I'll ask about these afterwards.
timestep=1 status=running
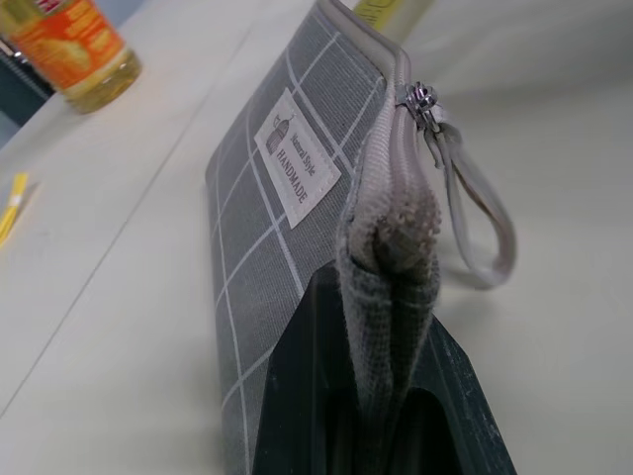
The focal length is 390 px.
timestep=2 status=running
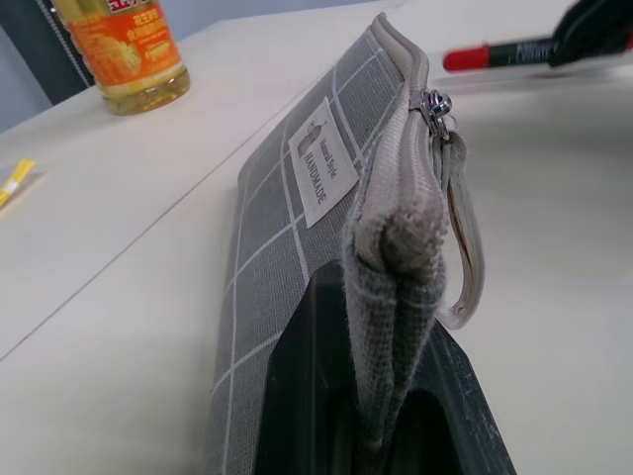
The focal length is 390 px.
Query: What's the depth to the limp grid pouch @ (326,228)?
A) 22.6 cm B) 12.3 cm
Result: B) 12.3 cm
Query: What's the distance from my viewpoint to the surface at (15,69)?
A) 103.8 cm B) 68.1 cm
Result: B) 68.1 cm
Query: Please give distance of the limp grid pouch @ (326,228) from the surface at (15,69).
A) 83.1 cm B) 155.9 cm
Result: A) 83.1 cm
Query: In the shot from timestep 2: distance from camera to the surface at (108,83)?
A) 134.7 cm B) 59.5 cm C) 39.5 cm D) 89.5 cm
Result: C) 39.5 cm
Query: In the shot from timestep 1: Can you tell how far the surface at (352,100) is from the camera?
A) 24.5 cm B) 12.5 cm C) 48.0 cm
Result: B) 12.5 cm
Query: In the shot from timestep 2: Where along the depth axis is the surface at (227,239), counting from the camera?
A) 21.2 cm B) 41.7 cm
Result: A) 21.2 cm
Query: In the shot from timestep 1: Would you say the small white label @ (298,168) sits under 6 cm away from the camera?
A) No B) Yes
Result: A) No
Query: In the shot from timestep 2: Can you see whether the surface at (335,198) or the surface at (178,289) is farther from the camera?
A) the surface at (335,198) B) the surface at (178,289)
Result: B) the surface at (178,289)
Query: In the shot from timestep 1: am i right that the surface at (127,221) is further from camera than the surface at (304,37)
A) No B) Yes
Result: B) Yes
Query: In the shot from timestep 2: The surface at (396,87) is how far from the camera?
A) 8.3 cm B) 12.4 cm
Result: B) 12.4 cm
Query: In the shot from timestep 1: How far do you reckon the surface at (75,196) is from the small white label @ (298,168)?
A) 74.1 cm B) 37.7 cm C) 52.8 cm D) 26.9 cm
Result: D) 26.9 cm
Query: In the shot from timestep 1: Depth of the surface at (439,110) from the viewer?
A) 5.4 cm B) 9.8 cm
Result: B) 9.8 cm
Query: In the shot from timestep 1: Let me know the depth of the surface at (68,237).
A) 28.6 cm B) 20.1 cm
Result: A) 28.6 cm
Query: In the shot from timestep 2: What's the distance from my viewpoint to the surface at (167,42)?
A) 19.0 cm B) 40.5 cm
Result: B) 40.5 cm
